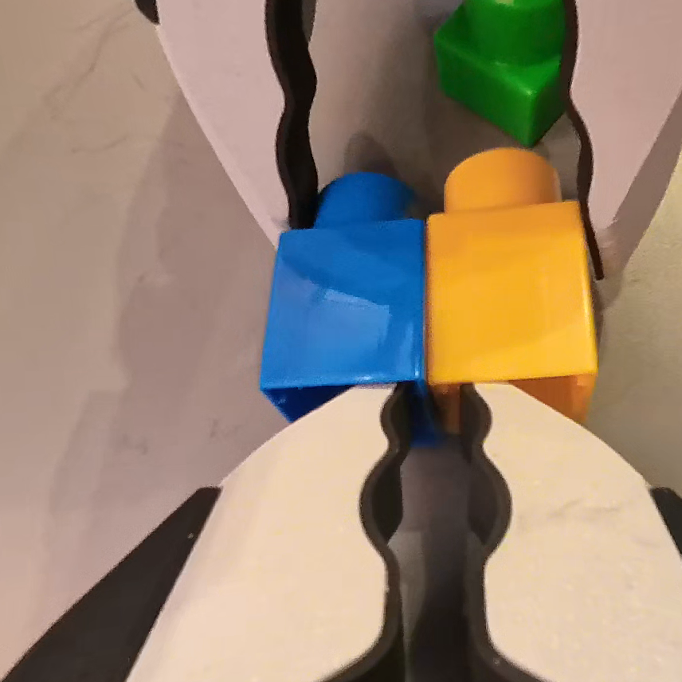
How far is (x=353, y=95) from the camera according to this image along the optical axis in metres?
0.190

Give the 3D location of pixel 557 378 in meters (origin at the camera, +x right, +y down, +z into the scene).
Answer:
(0.042, 0.007, 0.115)

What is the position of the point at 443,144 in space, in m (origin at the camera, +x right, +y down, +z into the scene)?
(0.030, -0.051, 0.178)

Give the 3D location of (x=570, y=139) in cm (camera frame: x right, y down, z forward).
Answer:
(6.3, -5.2, 17.0)

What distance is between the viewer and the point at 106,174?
0.199 metres

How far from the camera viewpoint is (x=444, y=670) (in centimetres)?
12.9

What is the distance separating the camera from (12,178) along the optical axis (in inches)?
8.11

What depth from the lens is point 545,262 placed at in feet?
0.407

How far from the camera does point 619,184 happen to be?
0.120 meters

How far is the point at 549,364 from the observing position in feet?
0.375

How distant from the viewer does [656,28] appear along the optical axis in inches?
4.17

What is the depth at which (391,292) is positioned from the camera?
12.7 centimetres
